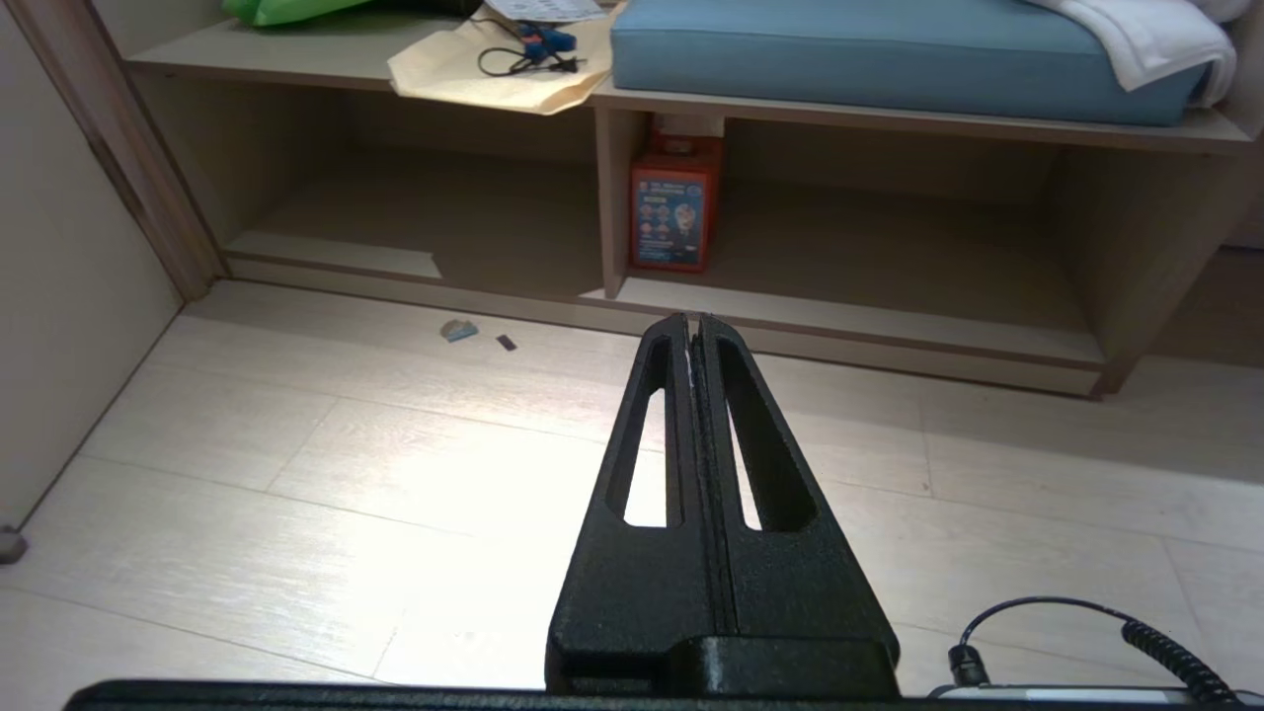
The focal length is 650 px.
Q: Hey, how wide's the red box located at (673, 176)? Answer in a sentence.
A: To fit around the red box located at (673, 176), the fingers should spread 14.3 centimetres.
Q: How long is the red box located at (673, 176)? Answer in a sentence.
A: Measured end to end, the red box located at (673, 176) is approximately 22.5 centimetres.
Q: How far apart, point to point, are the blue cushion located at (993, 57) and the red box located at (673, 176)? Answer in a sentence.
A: The Euclidean distance from the blue cushion located at (993, 57) to the red box located at (673, 176) measures 47.1 centimetres.
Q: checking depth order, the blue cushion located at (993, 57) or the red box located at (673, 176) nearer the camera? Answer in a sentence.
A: Weighing the blue cushion located at (993, 57) against the red box located at (673, 176) for camera distance, the nearer is the blue cushion.
